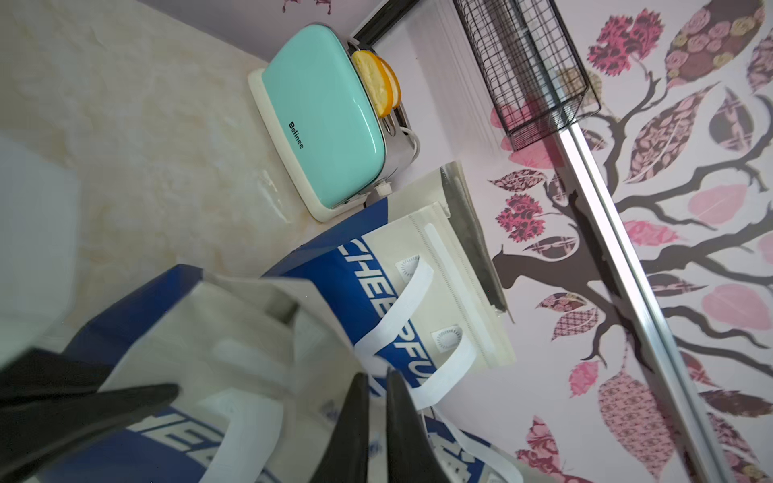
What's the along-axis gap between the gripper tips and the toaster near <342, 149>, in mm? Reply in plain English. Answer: Ignoring sideways offset, the toaster near <342, 149> is ahead of the fingertips along the tool axis by 376 mm.
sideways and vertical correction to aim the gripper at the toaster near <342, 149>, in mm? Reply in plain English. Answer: The horizontal and vertical correction to target the toaster near <342, 149> is 58 mm left and 5 mm up.
